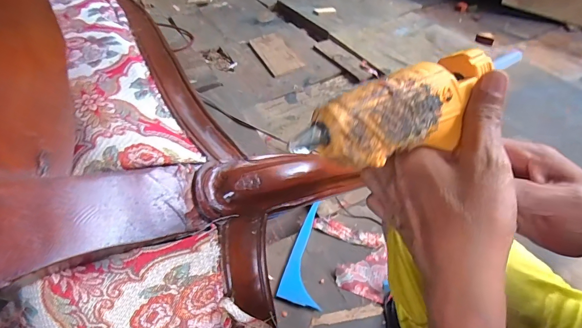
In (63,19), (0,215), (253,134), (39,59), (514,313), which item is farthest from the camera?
(253,134)

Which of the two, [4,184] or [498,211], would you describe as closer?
[498,211]

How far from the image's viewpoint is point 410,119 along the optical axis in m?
0.205

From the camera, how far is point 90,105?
0.998 feet

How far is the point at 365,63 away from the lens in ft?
5.153

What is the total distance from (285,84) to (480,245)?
144.1 centimetres

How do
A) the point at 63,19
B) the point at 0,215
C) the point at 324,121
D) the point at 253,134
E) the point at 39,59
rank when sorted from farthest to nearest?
the point at 253,134 → the point at 63,19 → the point at 39,59 → the point at 0,215 → the point at 324,121

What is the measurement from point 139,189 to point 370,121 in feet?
0.597

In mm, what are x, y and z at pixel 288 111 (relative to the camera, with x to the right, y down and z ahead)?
(-9, -217, 1427)

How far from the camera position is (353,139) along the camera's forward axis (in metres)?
0.188

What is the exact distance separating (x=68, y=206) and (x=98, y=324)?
91 mm

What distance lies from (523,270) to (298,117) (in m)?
1.086

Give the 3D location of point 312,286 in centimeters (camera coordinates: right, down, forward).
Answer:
(5.1, 29.4, 82.5)

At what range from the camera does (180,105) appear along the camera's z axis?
0.339 m

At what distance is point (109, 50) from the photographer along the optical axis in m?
0.383

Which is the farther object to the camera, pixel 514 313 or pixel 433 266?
pixel 514 313

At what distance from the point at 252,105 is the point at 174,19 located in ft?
3.818

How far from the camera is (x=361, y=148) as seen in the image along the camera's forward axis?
19.1 cm

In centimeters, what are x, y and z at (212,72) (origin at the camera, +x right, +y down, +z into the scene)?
(-38.1, -44.3, 165.9)

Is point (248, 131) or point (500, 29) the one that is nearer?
point (248, 131)

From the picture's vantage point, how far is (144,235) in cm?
25.2

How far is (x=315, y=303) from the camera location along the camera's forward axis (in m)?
0.795

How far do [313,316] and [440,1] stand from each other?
7.107ft
